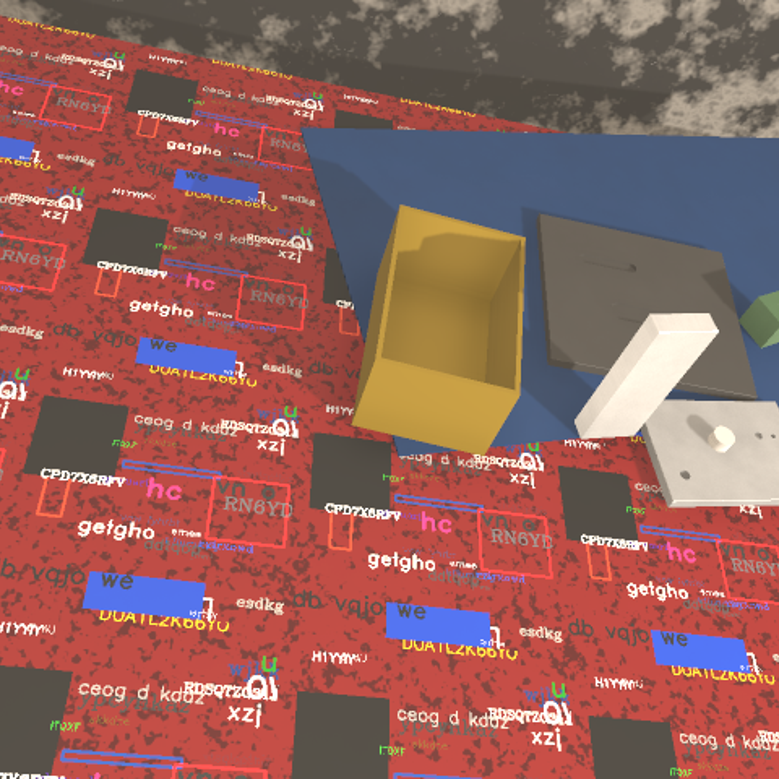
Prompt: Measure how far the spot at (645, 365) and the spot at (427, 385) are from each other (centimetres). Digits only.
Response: 16.6

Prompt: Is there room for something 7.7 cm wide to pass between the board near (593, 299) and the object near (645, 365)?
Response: nope

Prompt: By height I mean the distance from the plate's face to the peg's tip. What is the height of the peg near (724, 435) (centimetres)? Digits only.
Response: 1.1

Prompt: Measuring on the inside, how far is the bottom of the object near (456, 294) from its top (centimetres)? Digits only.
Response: 8.1

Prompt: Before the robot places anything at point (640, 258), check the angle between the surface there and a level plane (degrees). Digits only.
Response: 2

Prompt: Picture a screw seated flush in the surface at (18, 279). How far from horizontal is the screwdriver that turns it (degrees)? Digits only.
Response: 90

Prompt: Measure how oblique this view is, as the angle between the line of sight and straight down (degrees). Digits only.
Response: 39

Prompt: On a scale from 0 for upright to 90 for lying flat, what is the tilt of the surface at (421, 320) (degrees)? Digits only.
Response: 90

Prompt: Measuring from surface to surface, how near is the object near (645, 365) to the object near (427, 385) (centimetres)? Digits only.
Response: 7.7

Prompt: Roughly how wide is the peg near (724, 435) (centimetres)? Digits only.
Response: 1.9

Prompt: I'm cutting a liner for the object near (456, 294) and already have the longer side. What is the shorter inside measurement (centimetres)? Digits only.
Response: 10.1

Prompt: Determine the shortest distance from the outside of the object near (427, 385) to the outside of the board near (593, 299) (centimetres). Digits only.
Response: 4.8

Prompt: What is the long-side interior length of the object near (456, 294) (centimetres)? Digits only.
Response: 16.1

